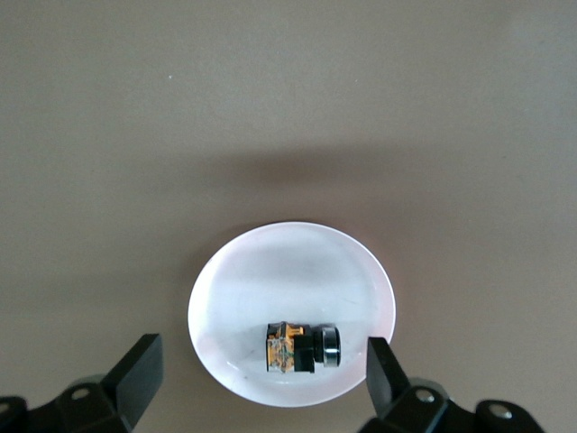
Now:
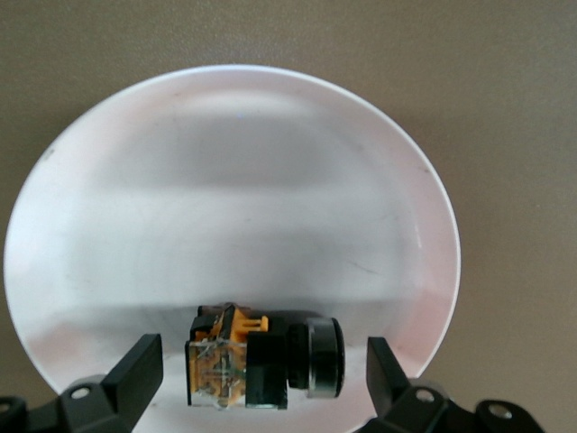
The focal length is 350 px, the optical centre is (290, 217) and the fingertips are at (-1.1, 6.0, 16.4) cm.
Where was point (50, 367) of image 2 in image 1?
[203, 354]
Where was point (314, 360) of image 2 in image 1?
[325, 347]
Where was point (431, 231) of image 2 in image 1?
[379, 282]
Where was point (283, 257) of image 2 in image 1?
[308, 298]
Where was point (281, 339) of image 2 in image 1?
[310, 338]
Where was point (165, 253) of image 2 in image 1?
[252, 298]
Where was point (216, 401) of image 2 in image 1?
[280, 369]
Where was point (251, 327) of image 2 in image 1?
[294, 332]
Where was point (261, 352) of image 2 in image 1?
[300, 344]
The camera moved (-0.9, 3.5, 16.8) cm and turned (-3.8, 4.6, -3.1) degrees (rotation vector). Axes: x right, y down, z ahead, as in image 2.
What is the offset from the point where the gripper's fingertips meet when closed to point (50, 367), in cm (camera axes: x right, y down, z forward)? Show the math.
Same point in image 1: (203, 354)
Lens distortion: small
Corrected for the turn = (203, 354) rotated by (3.8, -4.6, 3.1) degrees = (168, 325)
Shift in x = 168 − 50 = 118 px
Pixels from centre = 168 − 290 = -122 px
Depth = (focal length × move right − pixels from centre × move ahead) ÷ shift = (350 × (-0.9) − (-122) × 16.8) ÷ 118 = (-315 − (-2049.6)) ÷ 118 = 1734.6 ÷ 118 = 14.7 cm
Right of the camera ≈ -10.2 cm
Down from the camera ≈ 6.4 cm
Offset = (right, down, depth) − fingertips = (-10.2, 6.4, 14.7) − (-1.1, 6.0, 16.4) = (-9.1, 0.4, -1.7) cm
Would the fingertips close on that exact spot? no
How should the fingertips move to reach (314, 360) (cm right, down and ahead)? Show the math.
Same point in image 1: (325, 347)
Lens distortion: small
Corrected for the turn = (325, 347) rotated by (3.8, -4.6, 3.1) degrees = (290, 322)
Shift in y = 322 − 360 = -38 px
Pixels from centre = 322 − 217 = 105 px
Depth = (focal length × move down − pixels from centre × move ahead) ÷ shift = (350 × 3.5 − 105 × 16.8) ÷ (-38) = (1225 − 1764) ÷ (-38) = -539 ÷ (-38) = 14.2 cm
Right of the camera = (x − centre x) × depth ÷ focal length = (314 − 290) × 14.2 ÷ 350 = 1.0 cm
Down from the camera = (y − centre y) × depth ÷ focal length = (360 − 217) × 14.2 ÷ 350 = 5.8 cm
Offset = (right, down, depth) − fingertips = (1.0, 5.8, 14.2) − (-1.1, 6.0, 16.4) = (2.1, -0.2, -2.2) cm
Would the fingertips close on that exact spot? maybe
